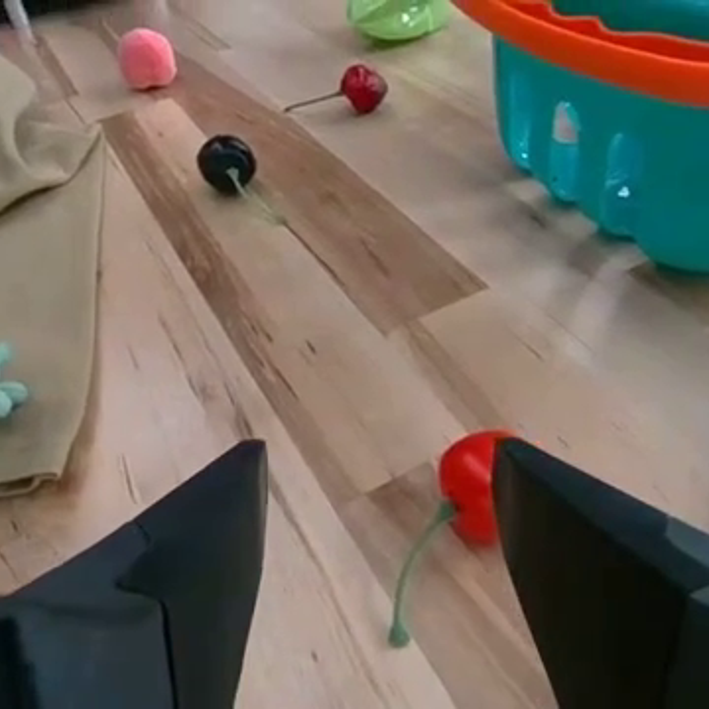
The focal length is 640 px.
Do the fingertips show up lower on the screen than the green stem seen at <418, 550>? no
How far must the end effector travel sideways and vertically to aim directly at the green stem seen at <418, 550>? right by 1.2 cm; down by 4.4 cm
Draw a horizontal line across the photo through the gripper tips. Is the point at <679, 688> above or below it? below
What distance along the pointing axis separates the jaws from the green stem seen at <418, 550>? about 3.4 cm
